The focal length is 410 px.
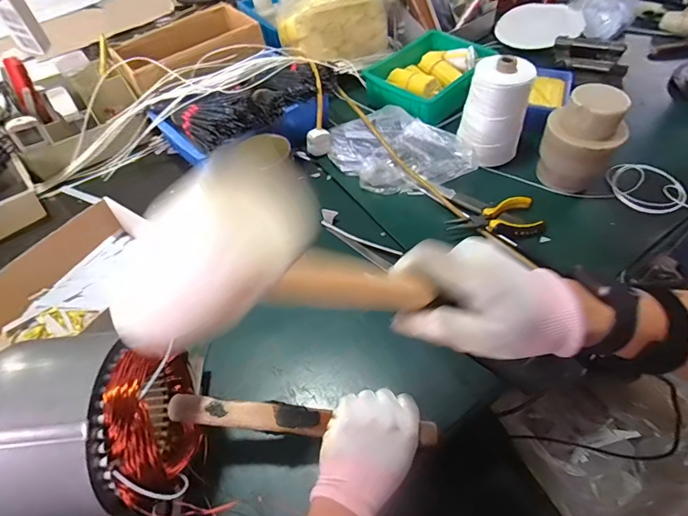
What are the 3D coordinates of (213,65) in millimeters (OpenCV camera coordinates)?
(-250, -370, 780)

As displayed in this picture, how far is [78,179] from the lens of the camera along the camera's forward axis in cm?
79.2

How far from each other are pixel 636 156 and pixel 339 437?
1.122 metres

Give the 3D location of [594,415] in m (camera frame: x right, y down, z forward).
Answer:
(0.569, 0.359, 0.926)

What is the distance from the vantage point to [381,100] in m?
0.855

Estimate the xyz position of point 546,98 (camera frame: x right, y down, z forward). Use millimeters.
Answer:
(403, -317, 811)

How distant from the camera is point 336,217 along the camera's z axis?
683mm

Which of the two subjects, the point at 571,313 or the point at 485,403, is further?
the point at 485,403

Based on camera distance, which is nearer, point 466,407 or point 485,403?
point 466,407

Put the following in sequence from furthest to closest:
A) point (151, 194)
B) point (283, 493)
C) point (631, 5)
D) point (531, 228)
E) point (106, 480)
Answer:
1. point (631, 5)
2. point (151, 194)
3. point (531, 228)
4. point (283, 493)
5. point (106, 480)

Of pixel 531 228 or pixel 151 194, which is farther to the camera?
pixel 151 194

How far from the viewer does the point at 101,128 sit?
779mm

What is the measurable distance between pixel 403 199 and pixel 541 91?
1.262 feet

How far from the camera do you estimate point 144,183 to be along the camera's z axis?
0.790 m

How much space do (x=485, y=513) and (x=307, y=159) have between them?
0.657 meters

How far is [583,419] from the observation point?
0.931 metres

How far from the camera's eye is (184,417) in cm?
41.4

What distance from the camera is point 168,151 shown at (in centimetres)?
83.5

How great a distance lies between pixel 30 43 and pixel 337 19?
64.0 cm

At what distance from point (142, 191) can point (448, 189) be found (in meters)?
0.573

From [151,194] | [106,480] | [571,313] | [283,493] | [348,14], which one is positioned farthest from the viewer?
[348,14]

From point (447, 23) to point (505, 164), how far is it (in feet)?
1.646

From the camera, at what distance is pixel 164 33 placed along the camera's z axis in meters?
0.831
